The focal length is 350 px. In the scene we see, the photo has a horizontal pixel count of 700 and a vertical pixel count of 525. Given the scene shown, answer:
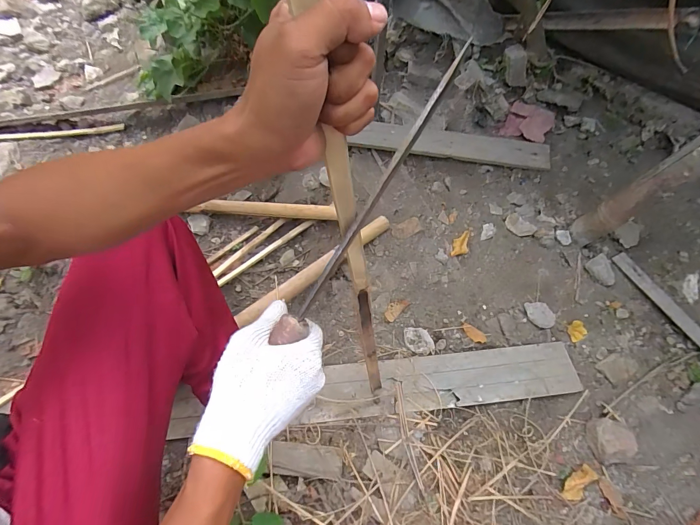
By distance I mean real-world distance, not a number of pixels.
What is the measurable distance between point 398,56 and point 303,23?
1.095m

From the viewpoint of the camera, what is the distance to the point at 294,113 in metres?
0.207

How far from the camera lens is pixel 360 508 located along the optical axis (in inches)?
24.24

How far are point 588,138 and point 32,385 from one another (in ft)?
4.339

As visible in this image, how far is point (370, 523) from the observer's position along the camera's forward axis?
0.610 metres

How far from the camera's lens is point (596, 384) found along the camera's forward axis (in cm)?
74.4

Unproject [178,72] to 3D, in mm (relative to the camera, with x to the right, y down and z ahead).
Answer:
(-490, -540, 991)

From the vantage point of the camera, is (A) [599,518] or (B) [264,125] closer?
(B) [264,125]

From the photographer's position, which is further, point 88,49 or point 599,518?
point 88,49

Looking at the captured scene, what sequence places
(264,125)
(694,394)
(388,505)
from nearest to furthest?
(264,125) → (388,505) → (694,394)

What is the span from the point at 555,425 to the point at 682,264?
0.536m

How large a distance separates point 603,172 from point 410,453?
896mm

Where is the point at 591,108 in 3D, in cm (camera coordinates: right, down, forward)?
(70.8, -45.2, 102.0)

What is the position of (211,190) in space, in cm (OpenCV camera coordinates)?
(-10.8, -5.6, 27.1)

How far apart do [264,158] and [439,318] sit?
2.188 feet

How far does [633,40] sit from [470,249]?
725 millimetres

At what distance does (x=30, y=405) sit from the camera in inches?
15.92

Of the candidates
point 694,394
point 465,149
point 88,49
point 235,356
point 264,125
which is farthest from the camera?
point 88,49

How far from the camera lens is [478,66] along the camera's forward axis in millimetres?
1075

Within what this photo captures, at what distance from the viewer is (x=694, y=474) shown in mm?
669

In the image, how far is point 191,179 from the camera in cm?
25.6

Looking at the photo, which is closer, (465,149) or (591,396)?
(591,396)

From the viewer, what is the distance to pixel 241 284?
0.860 meters
